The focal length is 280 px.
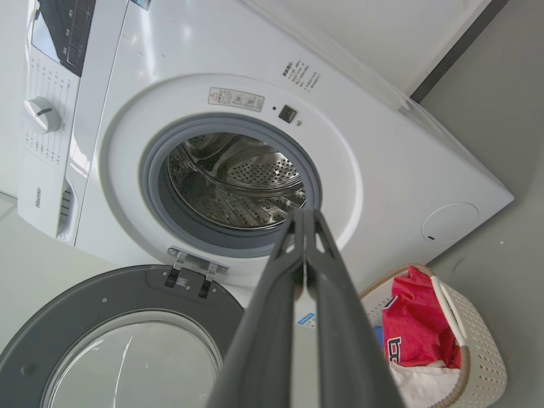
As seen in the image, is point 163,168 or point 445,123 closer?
point 163,168

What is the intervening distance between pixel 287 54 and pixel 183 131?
210mm

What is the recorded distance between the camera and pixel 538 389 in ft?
1.219

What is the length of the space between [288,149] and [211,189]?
509 mm

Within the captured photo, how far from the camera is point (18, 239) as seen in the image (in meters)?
0.968

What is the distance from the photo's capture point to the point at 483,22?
785mm

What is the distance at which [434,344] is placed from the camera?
0.441 m

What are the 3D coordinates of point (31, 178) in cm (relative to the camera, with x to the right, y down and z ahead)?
(-45.1, -4.8, 55.9)

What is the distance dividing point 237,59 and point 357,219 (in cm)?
35.2

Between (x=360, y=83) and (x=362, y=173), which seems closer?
(x=360, y=83)

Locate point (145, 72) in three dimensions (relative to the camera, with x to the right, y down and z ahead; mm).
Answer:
(-176, -185, 406)

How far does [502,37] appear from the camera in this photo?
71.7 centimetres

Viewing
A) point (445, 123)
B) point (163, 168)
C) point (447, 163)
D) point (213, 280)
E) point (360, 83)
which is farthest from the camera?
point (445, 123)

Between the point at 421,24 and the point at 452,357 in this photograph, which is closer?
the point at 452,357

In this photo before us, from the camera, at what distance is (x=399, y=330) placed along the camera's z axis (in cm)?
48.2

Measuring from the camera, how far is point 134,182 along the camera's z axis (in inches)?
21.79

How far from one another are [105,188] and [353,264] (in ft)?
1.738

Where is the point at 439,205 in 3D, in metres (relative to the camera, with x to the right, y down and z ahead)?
(0.322, 0.004, 0.511)

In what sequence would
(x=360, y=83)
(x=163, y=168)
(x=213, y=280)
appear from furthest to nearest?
(x=213, y=280)
(x=163, y=168)
(x=360, y=83)

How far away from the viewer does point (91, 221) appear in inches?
23.83

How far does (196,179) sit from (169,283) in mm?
374

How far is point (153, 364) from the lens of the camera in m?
0.549

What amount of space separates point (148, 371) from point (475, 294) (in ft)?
2.138
